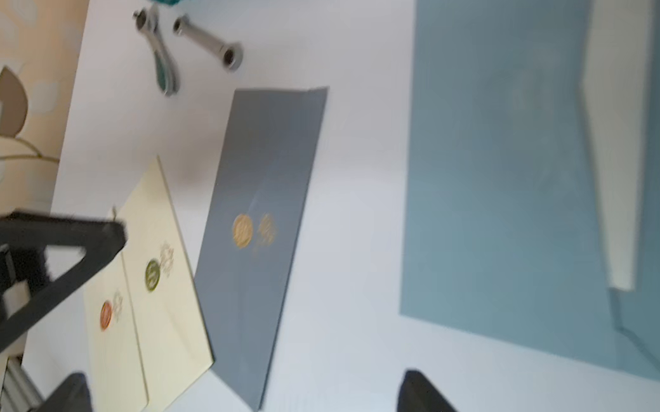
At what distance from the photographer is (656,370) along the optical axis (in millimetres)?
196

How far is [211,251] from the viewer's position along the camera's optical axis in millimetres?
359

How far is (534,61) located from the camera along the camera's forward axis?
0.746 ft

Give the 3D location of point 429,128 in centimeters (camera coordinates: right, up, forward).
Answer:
(5.3, 4.2, 25.4)

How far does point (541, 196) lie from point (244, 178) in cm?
20.5

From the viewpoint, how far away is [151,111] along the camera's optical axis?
1.500 ft

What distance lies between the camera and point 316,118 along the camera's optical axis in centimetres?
30.4

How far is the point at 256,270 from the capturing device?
323 millimetres

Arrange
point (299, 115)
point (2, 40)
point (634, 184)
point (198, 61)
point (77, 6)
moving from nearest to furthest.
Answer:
point (634, 184) < point (299, 115) < point (198, 61) < point (2, 40) < point (77, 6)

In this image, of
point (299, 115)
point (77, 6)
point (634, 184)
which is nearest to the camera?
point (634, 184)

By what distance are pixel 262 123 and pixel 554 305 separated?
8.53 inches

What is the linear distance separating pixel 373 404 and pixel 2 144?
0.720m

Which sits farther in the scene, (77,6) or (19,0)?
(77,6)

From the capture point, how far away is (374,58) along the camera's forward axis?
0.280 metres

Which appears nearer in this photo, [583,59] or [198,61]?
[583,59]

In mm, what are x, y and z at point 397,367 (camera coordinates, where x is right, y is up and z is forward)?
(33, -80, 254)

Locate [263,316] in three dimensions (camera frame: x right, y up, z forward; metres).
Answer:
(-0.050, -0.073, 0.314)

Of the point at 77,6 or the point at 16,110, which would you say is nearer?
the point at 16,110

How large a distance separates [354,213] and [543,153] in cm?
10.3

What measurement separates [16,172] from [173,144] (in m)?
0.454

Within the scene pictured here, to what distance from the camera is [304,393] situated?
11.34 inches

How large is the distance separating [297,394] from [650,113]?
0.228 m

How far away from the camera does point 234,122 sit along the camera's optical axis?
35.8 centimetres
